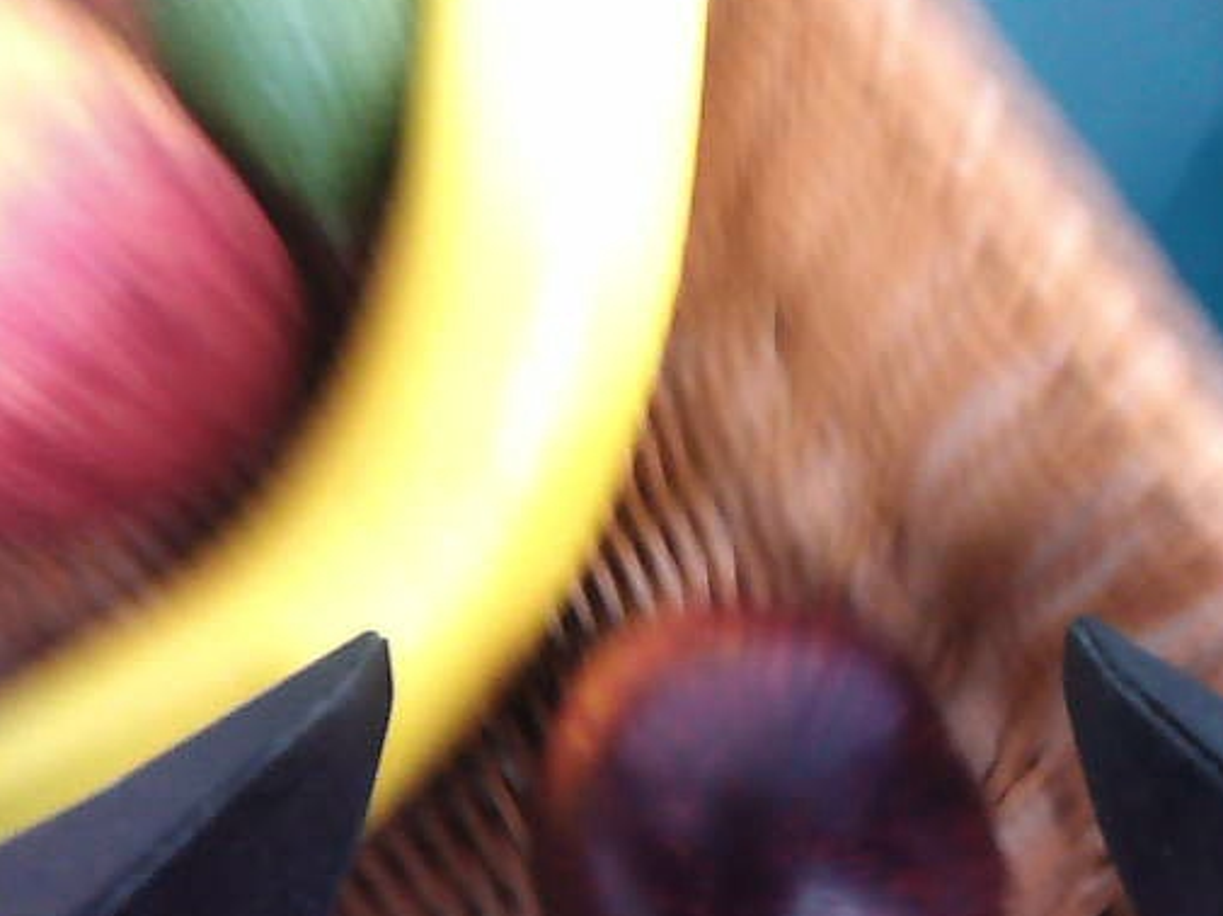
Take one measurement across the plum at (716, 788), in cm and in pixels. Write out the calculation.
Physical size ≈ 5.4 cm
Endpoints: (543, 788), (977, 788)
Apparent size = 977 − 543 = 434 px
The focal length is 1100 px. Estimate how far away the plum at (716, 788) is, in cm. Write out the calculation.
Depth = focal length × physical size / apparent size = 1100 × 5.4 / 434 = 13.7 cm
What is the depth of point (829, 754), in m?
0.13
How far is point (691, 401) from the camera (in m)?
0.21
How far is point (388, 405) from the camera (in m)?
0.16
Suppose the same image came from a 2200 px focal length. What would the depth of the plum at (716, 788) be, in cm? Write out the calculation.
Depth = focal length × physical size / apparent size = 2200 × 5.4 / 434 = 27.4 cm
